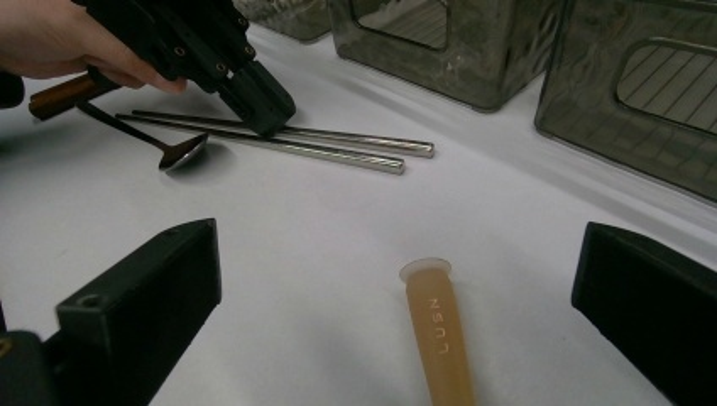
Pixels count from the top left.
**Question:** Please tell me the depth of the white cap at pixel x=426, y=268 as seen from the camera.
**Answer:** It's roughly 15.4 centimetres from the lens.

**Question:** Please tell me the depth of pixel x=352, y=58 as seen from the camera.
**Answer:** It's roughly 28.7 centimetres from the lens.

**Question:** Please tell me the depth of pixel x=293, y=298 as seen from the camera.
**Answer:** It's roughly 16.1 centimetres from the lens.

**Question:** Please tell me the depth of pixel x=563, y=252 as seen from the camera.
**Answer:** It's roughly 15.5 centimetres from the lens.

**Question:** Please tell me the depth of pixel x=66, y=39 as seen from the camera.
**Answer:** It's roughly 21.3 centimetres from the lens.

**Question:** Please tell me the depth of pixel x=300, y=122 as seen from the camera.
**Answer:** It's roughly 24.9 centimetres from the lens.

